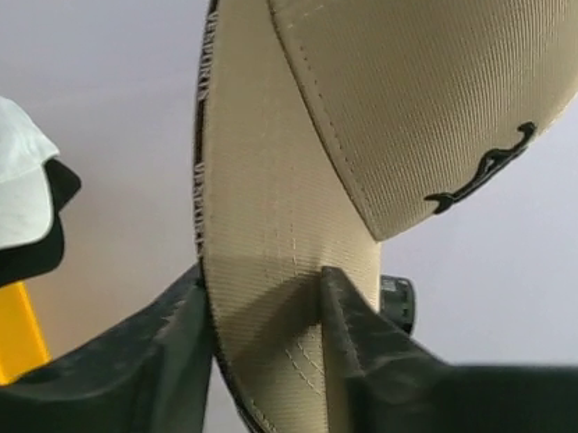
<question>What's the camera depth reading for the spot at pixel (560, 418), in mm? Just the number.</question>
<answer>32</answer>
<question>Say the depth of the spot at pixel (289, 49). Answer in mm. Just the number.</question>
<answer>125</answer>
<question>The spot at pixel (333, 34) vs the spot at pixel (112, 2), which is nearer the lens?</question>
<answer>spot at pixel (333, 34)</answer>
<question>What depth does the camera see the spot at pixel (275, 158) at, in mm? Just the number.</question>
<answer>129</answer>
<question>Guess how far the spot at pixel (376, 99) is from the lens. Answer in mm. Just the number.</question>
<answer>139</answer>
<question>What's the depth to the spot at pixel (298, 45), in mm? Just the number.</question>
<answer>125</answer>
